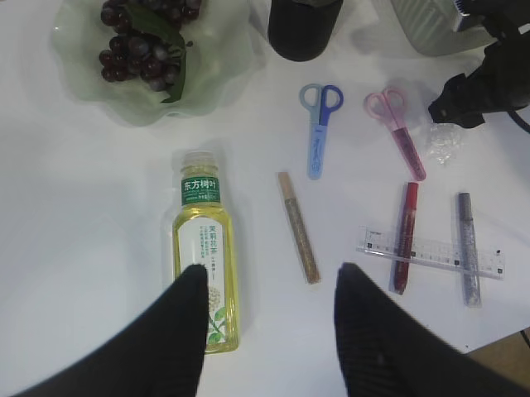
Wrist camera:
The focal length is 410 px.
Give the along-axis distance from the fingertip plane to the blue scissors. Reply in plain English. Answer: 0.393 m along the approach axis.
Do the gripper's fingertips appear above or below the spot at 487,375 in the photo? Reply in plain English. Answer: In the photo, the gripper's fingertips are above the spot at 487,375.
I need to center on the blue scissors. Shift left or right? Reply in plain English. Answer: Looks like right.
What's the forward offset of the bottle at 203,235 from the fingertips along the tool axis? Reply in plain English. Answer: Still 0.251 m.
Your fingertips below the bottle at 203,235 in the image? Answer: Yes.
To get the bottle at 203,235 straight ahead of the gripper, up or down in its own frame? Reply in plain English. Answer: Move the gripper down.
